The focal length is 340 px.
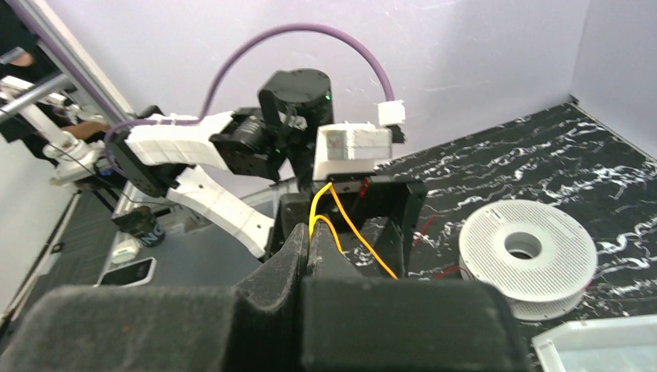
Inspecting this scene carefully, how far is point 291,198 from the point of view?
0.270 meters

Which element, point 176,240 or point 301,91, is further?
point 176,240

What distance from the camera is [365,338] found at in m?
0.031

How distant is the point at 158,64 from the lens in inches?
27.12

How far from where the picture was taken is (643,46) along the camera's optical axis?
25.64 inches

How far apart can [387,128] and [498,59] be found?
2.230 ft

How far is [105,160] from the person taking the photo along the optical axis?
4.081 feet

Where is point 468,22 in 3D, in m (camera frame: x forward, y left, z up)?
(0.721, -0.299, 0.350)

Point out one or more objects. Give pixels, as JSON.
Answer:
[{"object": "white spool", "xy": [529, 256]}]

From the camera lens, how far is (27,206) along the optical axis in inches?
89.36

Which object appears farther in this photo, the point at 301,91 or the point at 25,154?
the point at 25,154

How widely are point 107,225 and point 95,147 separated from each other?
1256 mm

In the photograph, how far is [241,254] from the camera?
80.8 centimetres

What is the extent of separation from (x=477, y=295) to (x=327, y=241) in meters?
0.085

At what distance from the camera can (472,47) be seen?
760mm

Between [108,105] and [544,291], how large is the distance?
2.804 ft

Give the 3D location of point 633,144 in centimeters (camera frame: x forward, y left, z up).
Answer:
(71.2, -64.9, 8.9)
